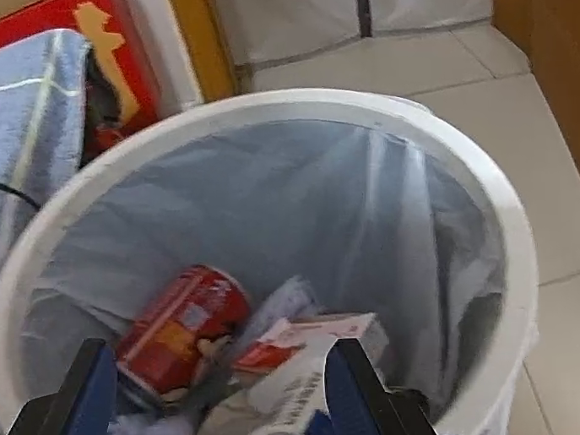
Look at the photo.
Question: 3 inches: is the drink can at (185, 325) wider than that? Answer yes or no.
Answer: no

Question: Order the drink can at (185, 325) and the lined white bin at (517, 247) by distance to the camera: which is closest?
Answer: the lined white bin

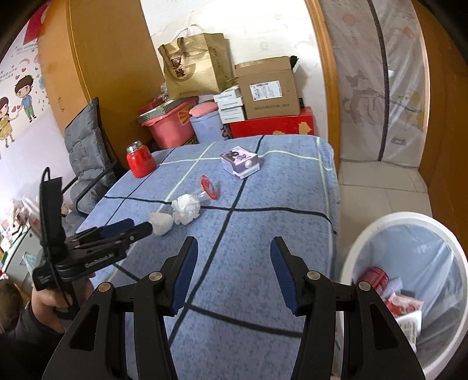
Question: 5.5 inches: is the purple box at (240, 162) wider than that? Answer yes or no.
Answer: no

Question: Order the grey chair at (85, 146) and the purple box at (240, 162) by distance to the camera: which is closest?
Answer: the purple box

